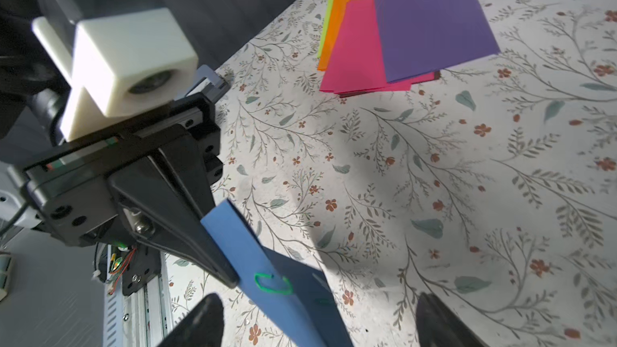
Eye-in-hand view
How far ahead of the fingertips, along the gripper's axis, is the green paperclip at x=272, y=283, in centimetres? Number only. 2.2
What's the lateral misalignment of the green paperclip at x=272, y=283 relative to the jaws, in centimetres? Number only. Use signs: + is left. 2.3
